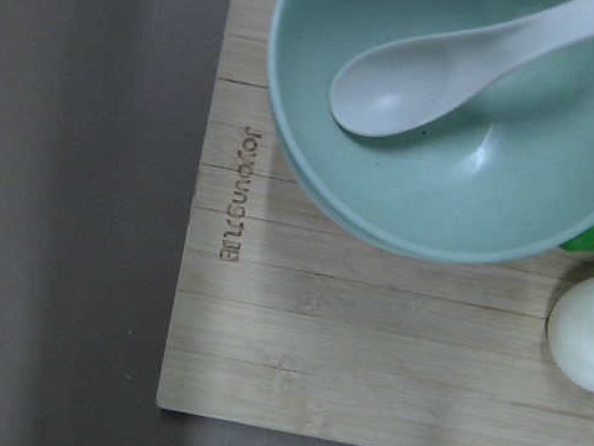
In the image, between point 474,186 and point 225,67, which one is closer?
point 474,186

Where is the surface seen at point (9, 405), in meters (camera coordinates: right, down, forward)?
(-0.160, 0.102, 0.320)

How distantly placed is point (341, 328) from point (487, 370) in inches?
3.16

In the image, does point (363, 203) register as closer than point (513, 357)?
Yes

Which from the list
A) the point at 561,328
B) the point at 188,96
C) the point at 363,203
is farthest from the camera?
the point at 188,96

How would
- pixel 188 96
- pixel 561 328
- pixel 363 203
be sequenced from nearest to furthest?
pixel 363 203 < pixel 561 328 < pixel 188 96

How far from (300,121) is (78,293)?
6.99 inches

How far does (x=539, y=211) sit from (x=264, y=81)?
152mm

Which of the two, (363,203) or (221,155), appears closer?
(363,203)

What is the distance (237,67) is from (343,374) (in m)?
0.169

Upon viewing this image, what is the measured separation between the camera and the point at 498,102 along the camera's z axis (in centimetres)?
24.1

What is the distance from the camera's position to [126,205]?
313 mm

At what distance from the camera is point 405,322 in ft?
0.988

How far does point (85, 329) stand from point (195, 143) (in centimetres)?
12.0

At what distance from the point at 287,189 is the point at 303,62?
0.094m

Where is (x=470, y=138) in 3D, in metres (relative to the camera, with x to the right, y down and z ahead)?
(0.073, -0.036, 0.242)

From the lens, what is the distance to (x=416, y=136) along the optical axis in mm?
241

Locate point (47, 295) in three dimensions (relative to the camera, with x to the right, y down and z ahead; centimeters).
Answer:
(-13.7, 4.0, 31.6)

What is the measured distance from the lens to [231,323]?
30.1 cm

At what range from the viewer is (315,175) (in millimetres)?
185

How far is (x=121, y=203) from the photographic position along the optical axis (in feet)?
1.026

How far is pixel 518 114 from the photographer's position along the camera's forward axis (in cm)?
23.8

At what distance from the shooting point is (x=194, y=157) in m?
0.310
